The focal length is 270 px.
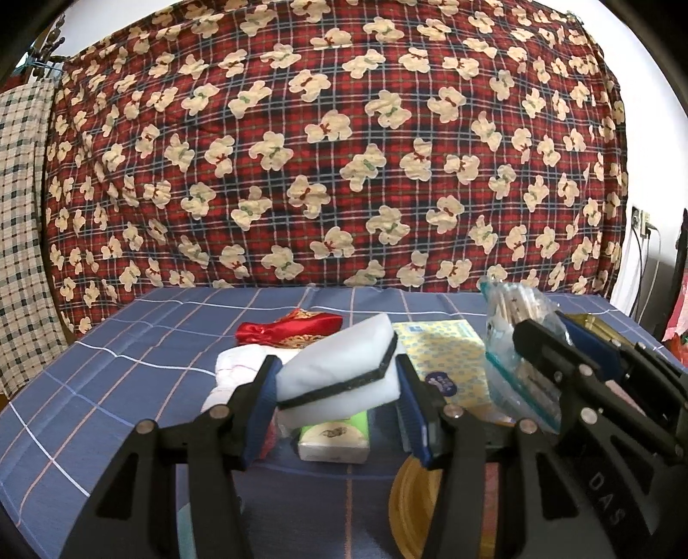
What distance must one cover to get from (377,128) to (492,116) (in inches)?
9.38

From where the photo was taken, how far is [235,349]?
0.227 m

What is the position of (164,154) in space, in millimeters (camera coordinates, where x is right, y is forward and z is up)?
(-336, 378, 272)

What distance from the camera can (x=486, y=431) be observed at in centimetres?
6.7

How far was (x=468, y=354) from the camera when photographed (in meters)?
0.205

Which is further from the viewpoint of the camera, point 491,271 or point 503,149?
point 491,271

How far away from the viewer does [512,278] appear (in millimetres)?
486

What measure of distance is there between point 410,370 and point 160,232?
558 millimetres

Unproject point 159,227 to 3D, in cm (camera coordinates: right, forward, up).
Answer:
(-37.1, 44.7, 14.0)

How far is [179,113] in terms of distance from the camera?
0.344 m

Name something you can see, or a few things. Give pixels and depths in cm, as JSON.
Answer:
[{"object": "blue checked table", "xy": [129, 344], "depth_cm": 28.8}, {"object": "red plaid blanket", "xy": [336, 142], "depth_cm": 37.7}, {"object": "white sponge", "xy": [340, 366], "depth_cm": 9.6}]

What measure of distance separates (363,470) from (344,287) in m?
0.356

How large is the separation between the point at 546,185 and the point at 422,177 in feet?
1.018

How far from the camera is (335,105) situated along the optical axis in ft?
1.154

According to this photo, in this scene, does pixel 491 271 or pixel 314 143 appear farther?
pixel 491 271

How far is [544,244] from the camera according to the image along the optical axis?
17.59 inches

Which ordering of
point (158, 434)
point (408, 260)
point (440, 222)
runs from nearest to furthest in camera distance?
point (158, 434)
point (440, 222)
point (408, 260)

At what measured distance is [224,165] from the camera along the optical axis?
0.389 m
